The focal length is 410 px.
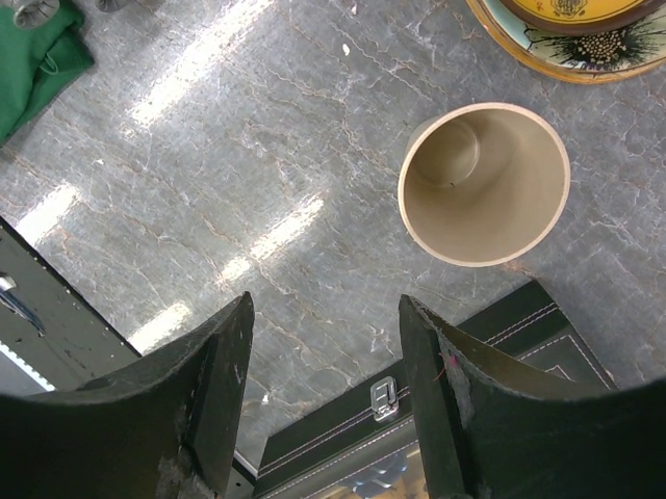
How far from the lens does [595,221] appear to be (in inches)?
13.39

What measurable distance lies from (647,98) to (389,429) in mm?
330

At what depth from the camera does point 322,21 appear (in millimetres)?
302

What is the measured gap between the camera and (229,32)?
0.311 meters

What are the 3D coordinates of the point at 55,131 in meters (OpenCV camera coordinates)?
(-0.241, -0.104, 0.353)

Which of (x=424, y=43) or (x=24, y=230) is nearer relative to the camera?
(x=424, y=43)

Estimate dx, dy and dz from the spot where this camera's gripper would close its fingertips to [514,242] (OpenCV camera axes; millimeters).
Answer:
(105, -25, 80)

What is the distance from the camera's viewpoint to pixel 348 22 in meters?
0.301

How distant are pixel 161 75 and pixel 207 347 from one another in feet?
0.991

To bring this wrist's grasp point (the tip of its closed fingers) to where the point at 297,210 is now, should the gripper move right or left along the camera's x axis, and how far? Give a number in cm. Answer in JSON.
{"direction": "left", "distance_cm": 2.8}

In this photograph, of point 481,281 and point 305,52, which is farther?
point 481,281

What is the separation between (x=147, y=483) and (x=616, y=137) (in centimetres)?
37.6

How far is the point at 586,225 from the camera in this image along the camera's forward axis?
0.342 metres

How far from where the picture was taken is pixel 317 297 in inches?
15.41

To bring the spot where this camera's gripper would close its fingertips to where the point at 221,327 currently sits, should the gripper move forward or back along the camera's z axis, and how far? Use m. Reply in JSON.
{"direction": "back", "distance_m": 0.039}

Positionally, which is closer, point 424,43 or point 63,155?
point 424,43

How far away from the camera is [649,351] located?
381 mm

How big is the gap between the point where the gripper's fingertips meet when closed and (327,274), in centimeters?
23.2

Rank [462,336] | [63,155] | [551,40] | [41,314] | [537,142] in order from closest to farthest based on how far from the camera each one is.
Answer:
[462,336]
[537,142]
[551,40]
[63,155]
[41,314]

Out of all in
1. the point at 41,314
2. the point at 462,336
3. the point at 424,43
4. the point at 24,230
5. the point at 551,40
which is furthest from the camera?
the point at 41,314

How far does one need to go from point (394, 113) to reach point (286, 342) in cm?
24.2

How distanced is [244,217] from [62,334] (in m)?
0.251

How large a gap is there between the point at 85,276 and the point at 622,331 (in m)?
0.522

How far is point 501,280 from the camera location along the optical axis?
36.7 cm

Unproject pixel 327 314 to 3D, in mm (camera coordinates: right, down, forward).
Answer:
(-4, 62, 397)

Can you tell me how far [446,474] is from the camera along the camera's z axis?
0.300 feet

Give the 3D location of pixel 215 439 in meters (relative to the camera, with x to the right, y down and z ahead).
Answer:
(-0.029, 0.047, 0.101)
